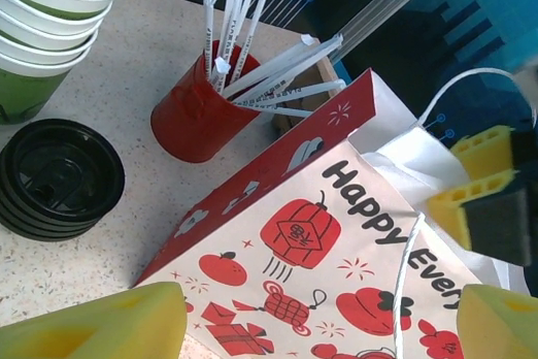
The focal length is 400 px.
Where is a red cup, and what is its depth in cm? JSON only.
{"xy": [195, 121], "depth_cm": 42.3}
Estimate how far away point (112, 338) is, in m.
0.065
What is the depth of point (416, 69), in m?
0.841
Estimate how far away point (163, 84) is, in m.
0.512
